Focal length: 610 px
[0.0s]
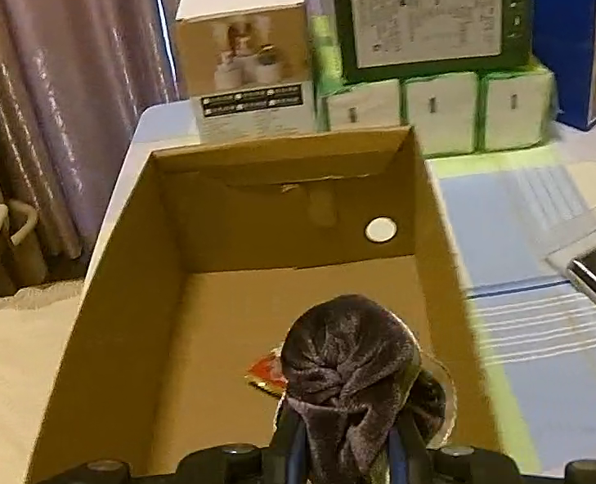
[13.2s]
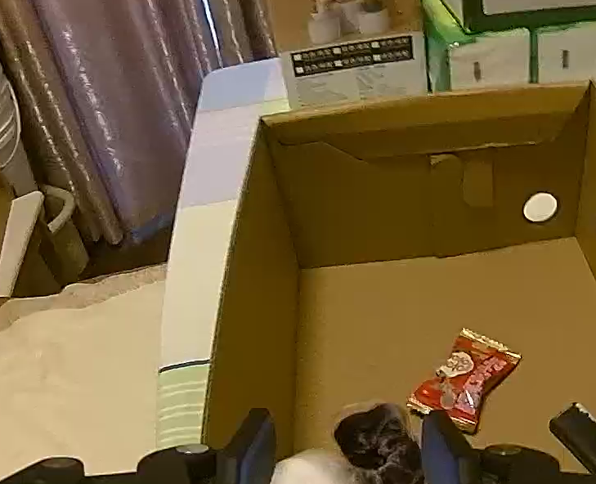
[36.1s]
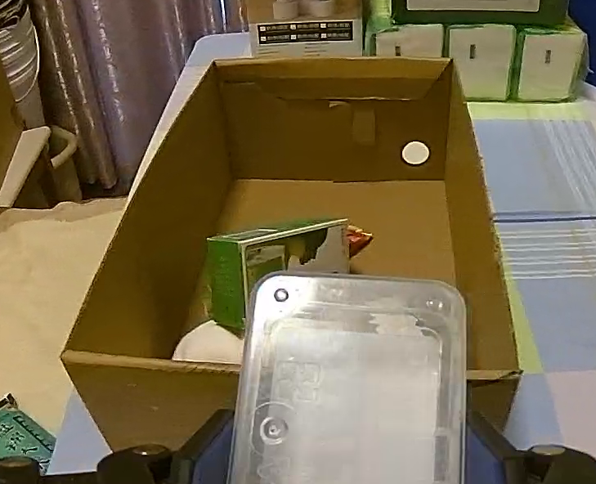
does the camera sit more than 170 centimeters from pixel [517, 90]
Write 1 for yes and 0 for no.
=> 0
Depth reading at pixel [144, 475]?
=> about 9.3 centimeters
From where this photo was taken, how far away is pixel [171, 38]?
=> about 173.5 centimeters
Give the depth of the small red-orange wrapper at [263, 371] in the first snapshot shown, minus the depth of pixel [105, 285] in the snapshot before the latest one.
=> -48.6 centimeters
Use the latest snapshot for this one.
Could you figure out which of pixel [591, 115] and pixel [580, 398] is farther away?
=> pixel [591, 115]
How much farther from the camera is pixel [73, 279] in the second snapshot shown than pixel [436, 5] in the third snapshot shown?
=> 92.7 centimeters
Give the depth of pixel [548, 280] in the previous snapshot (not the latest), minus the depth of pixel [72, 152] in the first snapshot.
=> -135.0 centimeters
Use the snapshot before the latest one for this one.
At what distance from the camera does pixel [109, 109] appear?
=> about 161.5 centimeters
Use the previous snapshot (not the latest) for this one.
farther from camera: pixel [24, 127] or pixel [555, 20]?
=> pixel [24, 127]
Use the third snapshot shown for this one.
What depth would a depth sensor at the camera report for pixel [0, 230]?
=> about 105.7 centimeters
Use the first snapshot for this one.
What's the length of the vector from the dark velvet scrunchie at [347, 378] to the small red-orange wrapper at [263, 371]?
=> about 30.4 centimeters
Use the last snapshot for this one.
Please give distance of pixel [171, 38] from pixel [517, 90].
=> about 130.7 centimeters
